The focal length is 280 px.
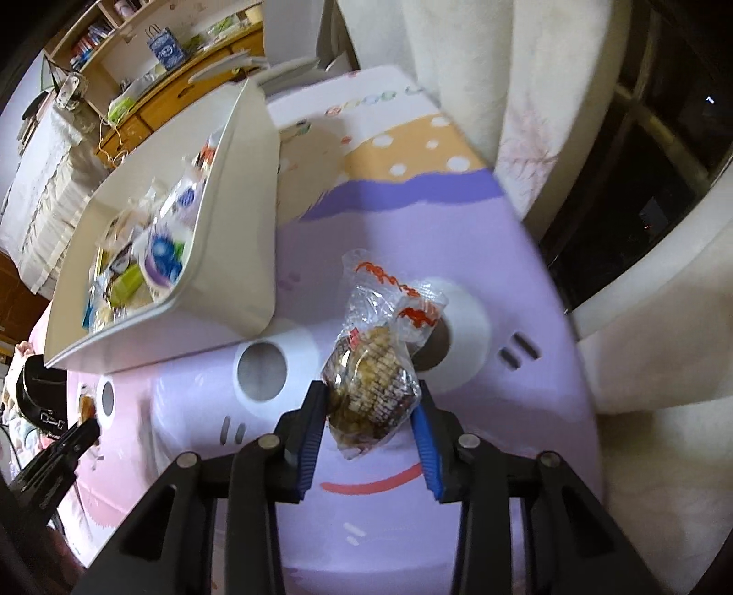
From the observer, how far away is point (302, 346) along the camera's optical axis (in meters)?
0.170

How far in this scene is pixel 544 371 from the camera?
0.133 metres

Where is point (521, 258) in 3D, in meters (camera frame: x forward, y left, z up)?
(0.155, -0.096, 0.035)

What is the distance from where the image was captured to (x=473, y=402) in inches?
5.46

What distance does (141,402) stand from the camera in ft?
0.625

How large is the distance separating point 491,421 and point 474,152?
19.9cm

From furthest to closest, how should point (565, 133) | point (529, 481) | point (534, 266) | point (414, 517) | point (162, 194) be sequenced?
point (162, 194), point (534, 266), point (414, 517), point (565, 133), point (529, 481)

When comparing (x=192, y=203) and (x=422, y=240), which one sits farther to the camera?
(x=422, y=240)

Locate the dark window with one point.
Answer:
[642, 137]

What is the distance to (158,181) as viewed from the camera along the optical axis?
9.99 inches

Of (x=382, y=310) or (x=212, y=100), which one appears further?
(x=212, y=100)

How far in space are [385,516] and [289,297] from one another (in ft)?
0.493

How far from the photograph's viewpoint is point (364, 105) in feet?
0.785

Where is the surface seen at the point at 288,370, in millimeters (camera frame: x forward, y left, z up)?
(167, 49, -34)

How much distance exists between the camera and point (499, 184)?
0.175 metres

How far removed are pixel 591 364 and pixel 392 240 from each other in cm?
14.6

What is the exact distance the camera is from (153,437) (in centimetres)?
17.7

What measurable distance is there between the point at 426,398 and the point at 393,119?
0.248m
